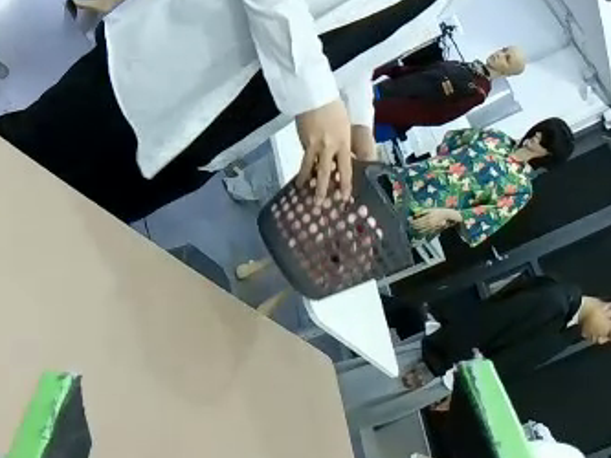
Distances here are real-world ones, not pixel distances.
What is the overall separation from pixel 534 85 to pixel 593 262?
5.114ft

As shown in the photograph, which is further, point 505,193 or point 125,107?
point 505,193

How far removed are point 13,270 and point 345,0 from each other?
0.584 metres

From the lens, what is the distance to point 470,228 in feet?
9.191

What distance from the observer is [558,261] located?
16.752ft

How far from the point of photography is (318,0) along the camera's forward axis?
908 millimetres

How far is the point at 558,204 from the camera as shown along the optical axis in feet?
17.381

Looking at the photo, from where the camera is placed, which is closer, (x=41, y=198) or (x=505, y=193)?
(x=41, y=198)

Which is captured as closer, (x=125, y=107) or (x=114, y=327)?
(x=114, y=327)

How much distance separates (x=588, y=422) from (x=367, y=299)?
11.103 feet

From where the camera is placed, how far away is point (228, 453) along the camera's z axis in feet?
2.985

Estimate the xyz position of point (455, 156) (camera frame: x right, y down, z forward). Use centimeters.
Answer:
(68.9, -32.6, 297.0)

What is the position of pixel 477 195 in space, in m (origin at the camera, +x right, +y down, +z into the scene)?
(0.761, -0.145, 2.860)

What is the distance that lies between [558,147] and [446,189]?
0.621m

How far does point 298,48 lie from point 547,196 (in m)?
4.970

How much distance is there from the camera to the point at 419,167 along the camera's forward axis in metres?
2.961

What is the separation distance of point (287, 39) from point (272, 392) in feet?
1.944

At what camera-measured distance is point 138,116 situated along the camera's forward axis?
961 mm

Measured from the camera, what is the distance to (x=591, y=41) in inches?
189.09

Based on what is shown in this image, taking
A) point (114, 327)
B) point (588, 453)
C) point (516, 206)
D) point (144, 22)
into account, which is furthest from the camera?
point (588, 453)

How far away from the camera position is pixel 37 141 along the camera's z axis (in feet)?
3.308

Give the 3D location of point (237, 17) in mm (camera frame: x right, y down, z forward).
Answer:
(-95, -300, 904)

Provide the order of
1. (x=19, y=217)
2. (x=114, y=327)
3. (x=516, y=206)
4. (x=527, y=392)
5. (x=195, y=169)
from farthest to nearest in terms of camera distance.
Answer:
(x=527, y=392) > (x=516, y=206) > (x=195, y=169) > (x=114, y=327) > (x=19, y=217)
